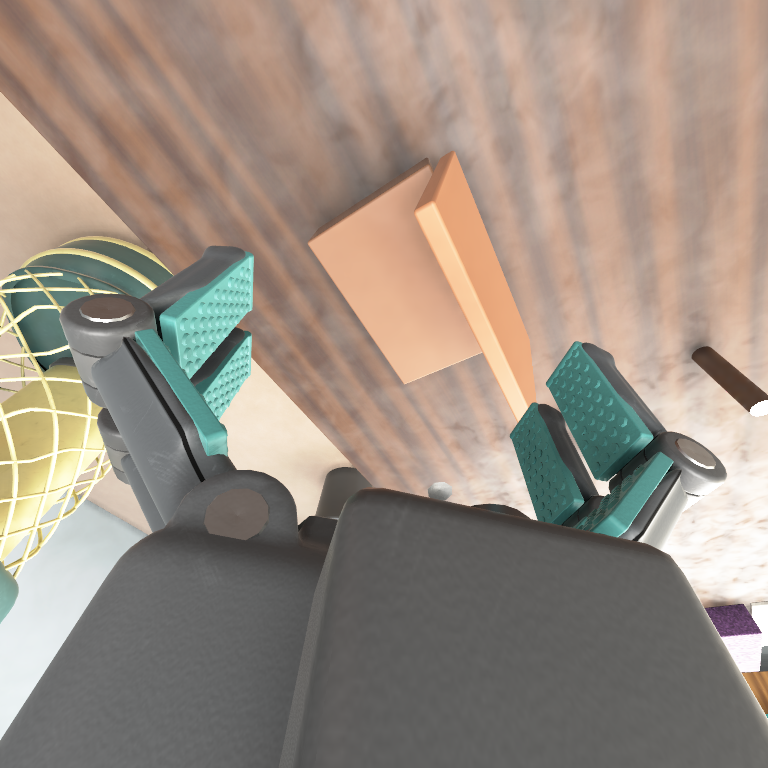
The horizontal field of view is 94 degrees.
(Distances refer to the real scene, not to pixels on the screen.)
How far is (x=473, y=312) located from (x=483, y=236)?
3.75 inches

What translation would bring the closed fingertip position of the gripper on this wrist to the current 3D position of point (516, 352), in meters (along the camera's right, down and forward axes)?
(0.091, -0.013, 0.127)

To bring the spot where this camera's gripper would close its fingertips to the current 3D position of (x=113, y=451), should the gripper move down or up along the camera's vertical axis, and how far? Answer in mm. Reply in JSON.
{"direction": "down", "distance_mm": 27}

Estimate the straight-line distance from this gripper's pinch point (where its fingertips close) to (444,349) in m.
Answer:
0.244

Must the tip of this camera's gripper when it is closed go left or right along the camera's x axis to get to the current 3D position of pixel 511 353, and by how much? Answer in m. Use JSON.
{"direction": "right", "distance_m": 0.081}

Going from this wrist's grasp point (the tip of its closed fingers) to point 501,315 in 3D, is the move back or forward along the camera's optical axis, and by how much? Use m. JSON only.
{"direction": "forward", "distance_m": 0.113}

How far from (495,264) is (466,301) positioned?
0.334 feet

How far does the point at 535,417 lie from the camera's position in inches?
5.50

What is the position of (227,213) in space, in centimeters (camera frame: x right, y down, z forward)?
(-15.2, -16.6, 34.7)

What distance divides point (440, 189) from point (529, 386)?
157 mm

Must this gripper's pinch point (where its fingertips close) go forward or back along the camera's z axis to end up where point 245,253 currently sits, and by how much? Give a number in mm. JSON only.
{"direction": "back", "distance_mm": 23}

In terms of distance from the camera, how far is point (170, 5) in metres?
0.261

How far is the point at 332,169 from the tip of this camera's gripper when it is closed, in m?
0.262

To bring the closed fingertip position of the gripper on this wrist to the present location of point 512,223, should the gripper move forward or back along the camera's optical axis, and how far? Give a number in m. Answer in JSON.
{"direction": "forward", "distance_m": 0.198}

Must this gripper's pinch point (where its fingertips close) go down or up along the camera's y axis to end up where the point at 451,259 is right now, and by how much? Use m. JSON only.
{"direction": "up", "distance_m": 0.056}

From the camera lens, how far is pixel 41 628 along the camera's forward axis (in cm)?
176.1

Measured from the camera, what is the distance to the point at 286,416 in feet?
5.123

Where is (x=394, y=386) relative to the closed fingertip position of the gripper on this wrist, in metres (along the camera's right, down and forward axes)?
(0.007, 0.013, 0.329)

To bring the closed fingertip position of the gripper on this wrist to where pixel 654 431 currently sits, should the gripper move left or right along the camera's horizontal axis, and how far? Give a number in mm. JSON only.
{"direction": "right", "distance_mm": 66}

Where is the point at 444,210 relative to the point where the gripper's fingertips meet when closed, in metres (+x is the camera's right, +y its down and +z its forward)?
(0.025, -0.080, 0.049)
